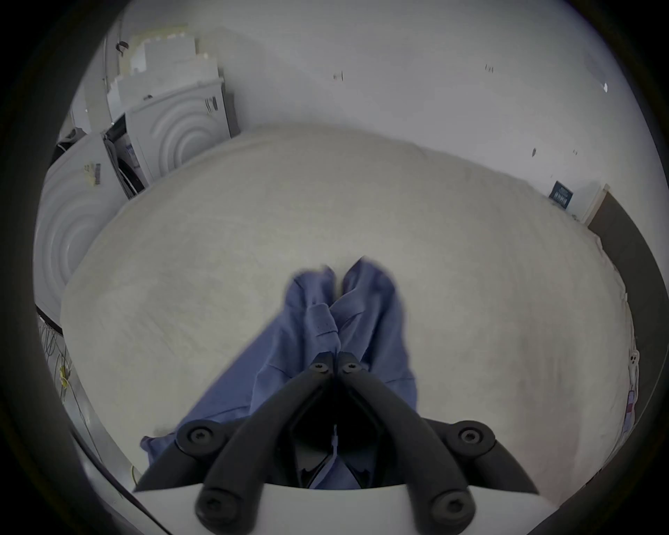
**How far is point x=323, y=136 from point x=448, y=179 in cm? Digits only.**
47.1

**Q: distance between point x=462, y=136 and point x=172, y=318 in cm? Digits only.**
111.4

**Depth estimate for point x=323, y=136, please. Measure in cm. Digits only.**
63.5

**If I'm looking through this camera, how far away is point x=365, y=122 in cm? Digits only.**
74.9

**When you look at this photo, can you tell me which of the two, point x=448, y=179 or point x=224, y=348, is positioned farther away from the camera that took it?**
point x=448, y=179

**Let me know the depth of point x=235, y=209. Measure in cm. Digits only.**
33.0

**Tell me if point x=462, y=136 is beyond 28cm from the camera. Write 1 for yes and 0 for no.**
1

